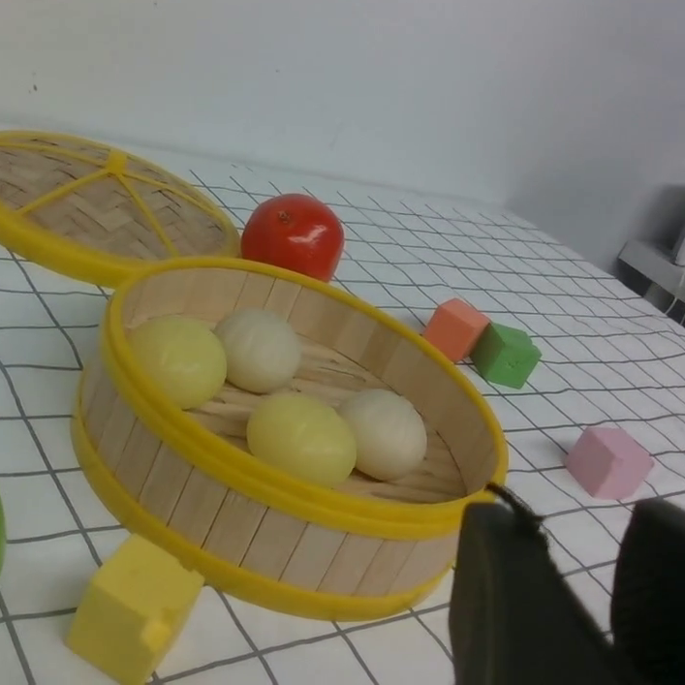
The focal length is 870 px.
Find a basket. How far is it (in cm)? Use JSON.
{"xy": [320, 552], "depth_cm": 37.0}
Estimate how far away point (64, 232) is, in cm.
57.9
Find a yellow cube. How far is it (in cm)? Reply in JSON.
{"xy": [135, 608], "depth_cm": 31.5}
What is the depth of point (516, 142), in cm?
110.5
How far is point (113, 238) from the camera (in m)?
0.594
